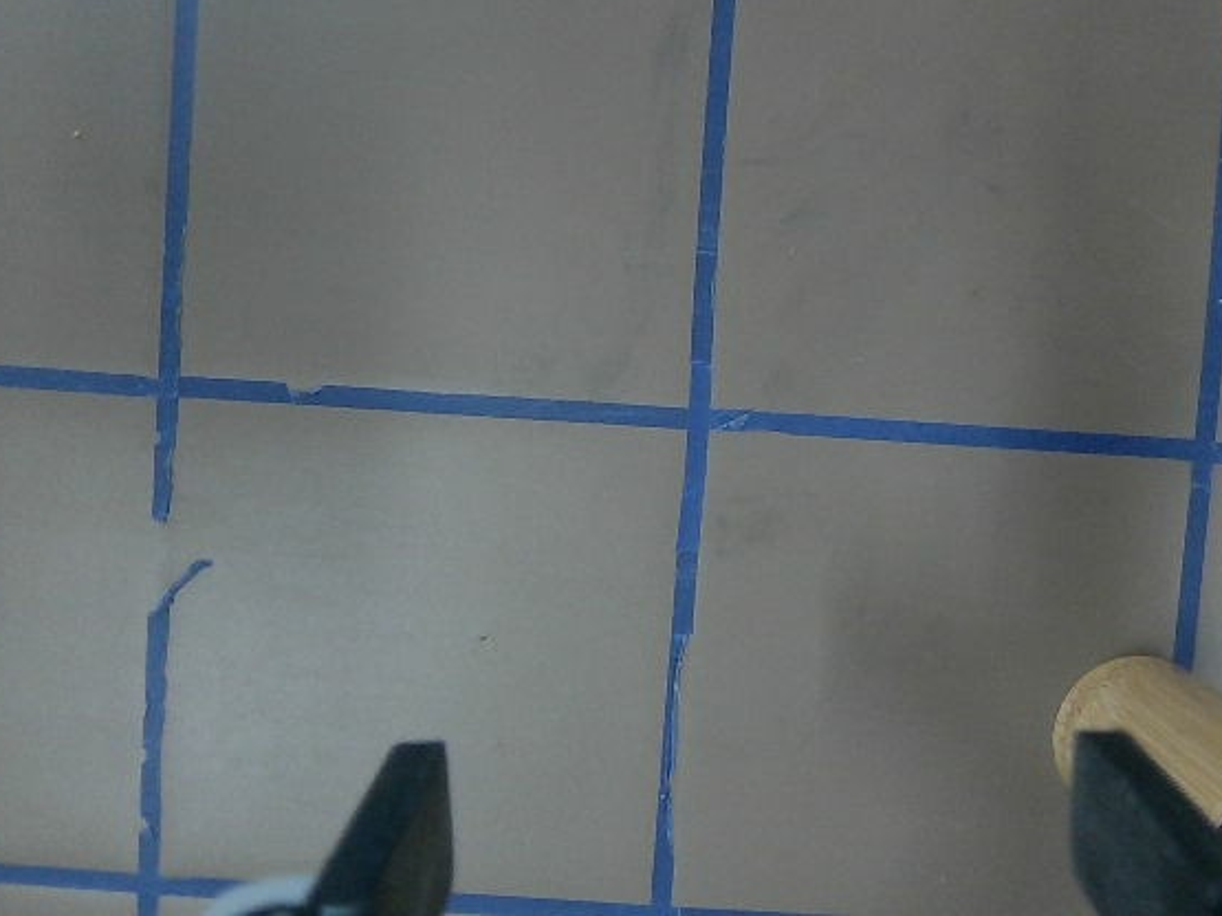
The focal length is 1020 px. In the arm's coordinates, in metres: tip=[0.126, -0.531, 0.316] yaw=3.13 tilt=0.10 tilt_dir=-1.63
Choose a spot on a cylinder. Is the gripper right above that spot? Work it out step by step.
Cylinder: at (1218, 749)
Spot straight below the gripper: (704, 514)
Error right in the picture ≈ 0.191 m
Error up in the picture ≈ -0.082 m
Picture right, in the arm's axes = (cos(yaw), sin(yaw)) = (cos(3.13), sin(3.13)) = (-1.000, 0.012)
Picture up, in the arm's axes = (-sin(yaw), cos(yaw)) = (-0.012, -1.000)
Move = error right * picture right + error up * picture up = 0.191 * (-1.000, 0.012) + (-0.082) * (-0.012, -1.000) = (-0.190, 0.084) m
Goal = tip + move = (0.126, -0.531) + (-0.190, 0.084) = (-0.064, -0.447) m
Length of the move = sqrt((-0.190)^2 + 0.084^2) = 0.208 m
Lined up (within 0.02 m)? 0.208 >= 0.02, so no
